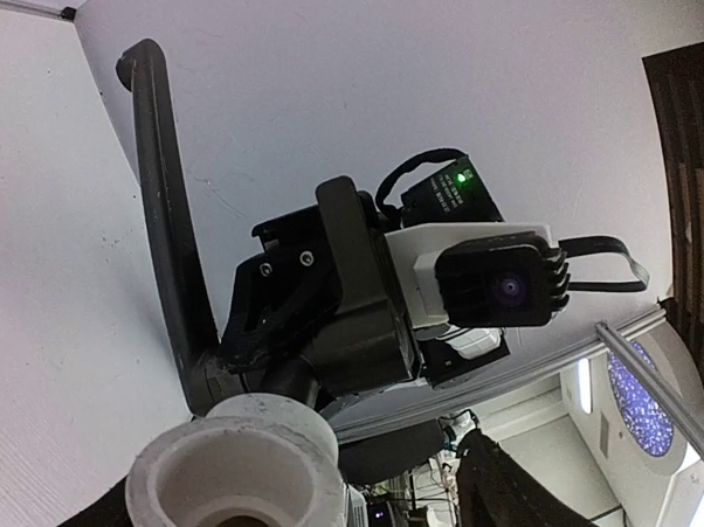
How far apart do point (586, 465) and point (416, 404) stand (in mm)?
5014

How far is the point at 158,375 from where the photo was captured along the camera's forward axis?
516mm

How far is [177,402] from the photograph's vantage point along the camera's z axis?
1.747ft

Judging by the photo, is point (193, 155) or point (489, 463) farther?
point (193, 155)

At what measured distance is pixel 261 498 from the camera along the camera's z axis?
0.076 m

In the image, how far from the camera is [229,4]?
54.9cm

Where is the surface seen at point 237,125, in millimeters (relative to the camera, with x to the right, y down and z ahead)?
(-191, -233, 624)

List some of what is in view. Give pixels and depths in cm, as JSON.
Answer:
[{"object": "thin black spout", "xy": [165, 205], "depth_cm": 15.2}]

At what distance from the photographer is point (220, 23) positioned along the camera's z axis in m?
0.561

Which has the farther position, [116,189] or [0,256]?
[116,189]

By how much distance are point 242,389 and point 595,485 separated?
5.551m

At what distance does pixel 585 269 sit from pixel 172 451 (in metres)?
0.806

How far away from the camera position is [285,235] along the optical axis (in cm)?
18.4

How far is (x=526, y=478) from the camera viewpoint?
70 millimetres

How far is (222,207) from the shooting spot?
2.207 feet

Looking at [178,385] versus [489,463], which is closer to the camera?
[489,463]

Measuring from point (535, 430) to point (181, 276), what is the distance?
6196 mm

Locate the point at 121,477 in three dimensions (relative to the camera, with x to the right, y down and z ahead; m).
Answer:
(-0.268, 0.255, 0.367)
